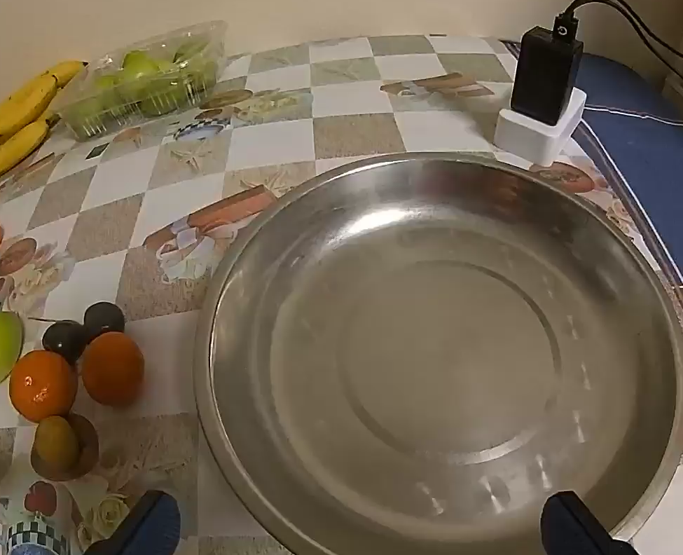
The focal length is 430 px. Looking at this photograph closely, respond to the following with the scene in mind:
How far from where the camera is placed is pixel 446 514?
0.157m

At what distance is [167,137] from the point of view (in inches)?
14.10

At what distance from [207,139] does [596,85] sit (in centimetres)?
41.5

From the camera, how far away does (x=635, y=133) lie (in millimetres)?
336

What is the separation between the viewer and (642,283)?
0.625 feet

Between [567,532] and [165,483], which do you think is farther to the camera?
[165,483]

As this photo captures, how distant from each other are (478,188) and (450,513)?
0.184 metres

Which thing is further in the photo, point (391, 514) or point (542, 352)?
point (542, 352)

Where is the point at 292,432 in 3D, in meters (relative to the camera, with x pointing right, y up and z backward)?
(-0.022, -0.069, -0.182)

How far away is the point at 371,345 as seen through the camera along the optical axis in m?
0.211

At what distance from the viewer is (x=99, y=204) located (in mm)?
313

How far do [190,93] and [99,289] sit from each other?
238 mm

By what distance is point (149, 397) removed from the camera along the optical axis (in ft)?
0.668

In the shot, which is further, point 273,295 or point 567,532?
point 273,295

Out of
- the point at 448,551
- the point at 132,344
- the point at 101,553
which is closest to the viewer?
the point at 101,553

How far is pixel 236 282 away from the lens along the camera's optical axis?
208 mm

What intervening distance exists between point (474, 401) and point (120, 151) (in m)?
0.369

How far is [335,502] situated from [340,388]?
55 millimetres

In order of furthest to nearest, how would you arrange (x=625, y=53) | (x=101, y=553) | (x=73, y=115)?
(x=625, y=53), (x=73, y=115), (x=101, y=553)

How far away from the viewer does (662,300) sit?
0.178m

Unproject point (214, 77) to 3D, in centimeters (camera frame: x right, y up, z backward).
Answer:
(-13.3, 22.0, -41.3)

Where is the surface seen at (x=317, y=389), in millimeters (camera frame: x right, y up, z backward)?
(-11, -52, -197)

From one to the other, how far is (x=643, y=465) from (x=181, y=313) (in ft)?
0.818
